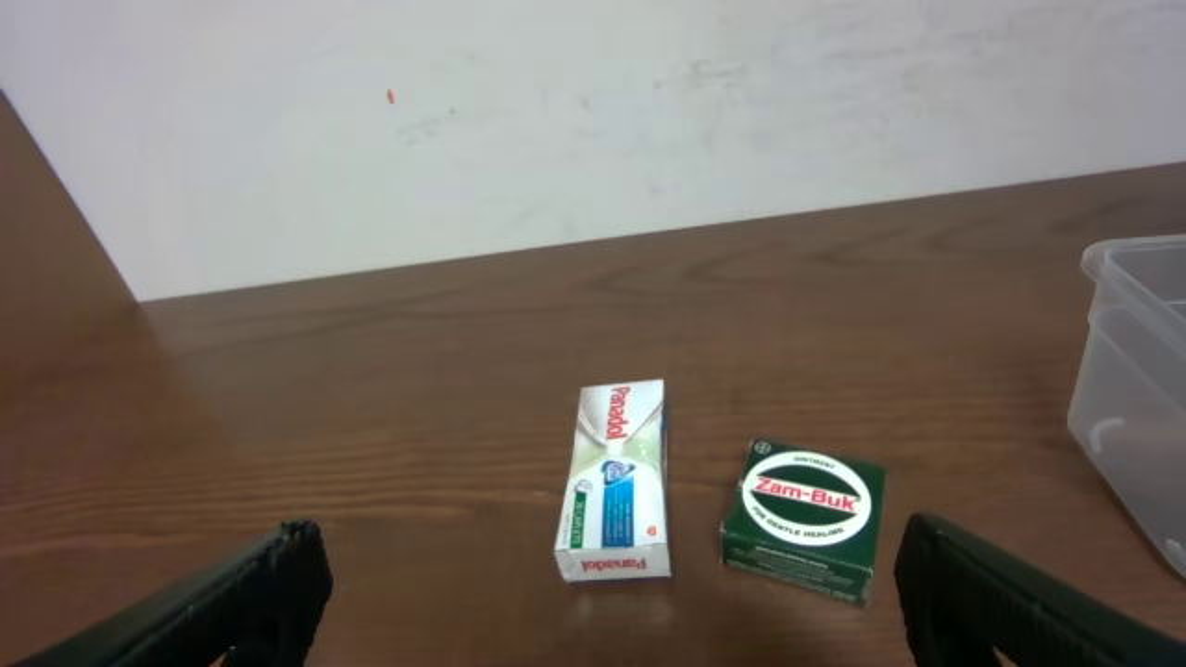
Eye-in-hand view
Operator: Would the white Panadol box at pixel (x=612, y=538) make it through a 8 centimetres-wide passage? (Y/N)
Robot: Y
Operator: Would the green Zam-Buk box at pixel (x=801, y=525) make it through a 14 centimetres-wide passage? (Y/N)
Robot: Y
Operator: what's the real distance the green Zam-Buk box at pixel (x=801, y=525) to the white Panadol box at pixel (x=612, y=538)
(Unit: cm) A rough figure will do. Leave out the unit.
Robot: 8
